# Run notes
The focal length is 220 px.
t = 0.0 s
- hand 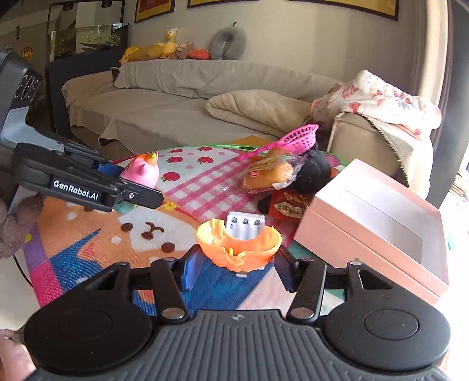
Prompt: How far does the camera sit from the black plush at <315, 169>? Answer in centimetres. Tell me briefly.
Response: The depth is 32.9 cm.

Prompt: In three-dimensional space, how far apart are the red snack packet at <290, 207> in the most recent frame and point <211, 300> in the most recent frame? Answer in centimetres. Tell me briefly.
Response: Approximately 17.0 cm.

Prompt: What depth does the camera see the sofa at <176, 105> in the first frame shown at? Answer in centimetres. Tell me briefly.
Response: Around 108.0 cm.

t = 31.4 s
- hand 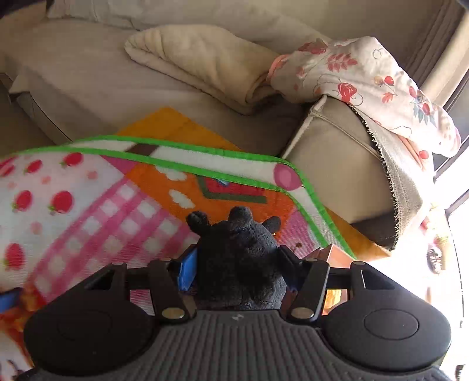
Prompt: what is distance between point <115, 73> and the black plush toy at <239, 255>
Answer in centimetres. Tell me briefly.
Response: 61.2 cm

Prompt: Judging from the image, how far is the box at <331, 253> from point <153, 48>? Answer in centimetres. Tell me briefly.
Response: Close to 62.2 cm.

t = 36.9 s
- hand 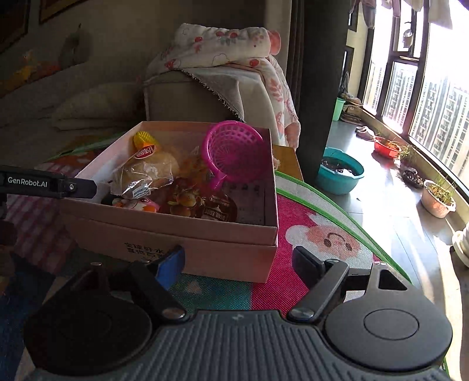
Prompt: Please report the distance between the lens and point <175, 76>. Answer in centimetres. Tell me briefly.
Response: The depth is 38.3 cm.

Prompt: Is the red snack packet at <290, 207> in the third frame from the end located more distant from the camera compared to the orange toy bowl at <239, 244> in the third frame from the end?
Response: Yep

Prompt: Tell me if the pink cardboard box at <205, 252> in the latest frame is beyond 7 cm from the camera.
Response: Yep

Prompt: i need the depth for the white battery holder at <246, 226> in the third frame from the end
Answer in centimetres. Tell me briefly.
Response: Estimated at 12.8 cm.

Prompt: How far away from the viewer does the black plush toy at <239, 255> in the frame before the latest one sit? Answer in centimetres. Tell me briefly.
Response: Somewhere near 12.1 cm.

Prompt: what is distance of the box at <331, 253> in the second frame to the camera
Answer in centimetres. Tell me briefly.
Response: It's roughly 18.9 cm from the lens.

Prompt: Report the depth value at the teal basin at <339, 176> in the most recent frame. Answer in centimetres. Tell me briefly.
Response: 111.7 cm or so.

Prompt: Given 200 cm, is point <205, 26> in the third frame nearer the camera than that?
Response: Yep

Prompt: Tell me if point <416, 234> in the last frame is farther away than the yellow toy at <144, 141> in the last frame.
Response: Yep

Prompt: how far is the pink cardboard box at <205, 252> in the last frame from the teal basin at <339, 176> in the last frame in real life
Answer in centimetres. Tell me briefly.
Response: About 114.9 cm apart.

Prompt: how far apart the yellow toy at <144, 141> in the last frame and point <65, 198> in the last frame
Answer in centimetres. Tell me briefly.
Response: They're about 14.2 cm apart.

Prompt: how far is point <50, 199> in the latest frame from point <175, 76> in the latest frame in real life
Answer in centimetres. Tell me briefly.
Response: Around 32.7 cm, point to point.

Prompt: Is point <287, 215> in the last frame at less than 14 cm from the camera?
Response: Nope

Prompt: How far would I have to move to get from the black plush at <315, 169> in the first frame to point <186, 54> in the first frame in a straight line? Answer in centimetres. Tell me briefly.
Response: It's about 159.9 cm.

